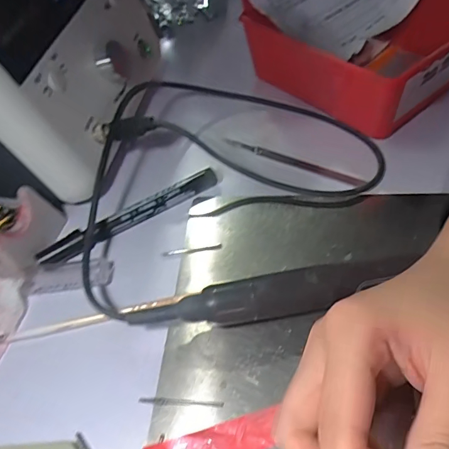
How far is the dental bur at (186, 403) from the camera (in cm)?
24.3
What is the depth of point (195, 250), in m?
0.303
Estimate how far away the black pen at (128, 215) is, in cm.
31.9
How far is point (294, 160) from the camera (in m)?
0.353
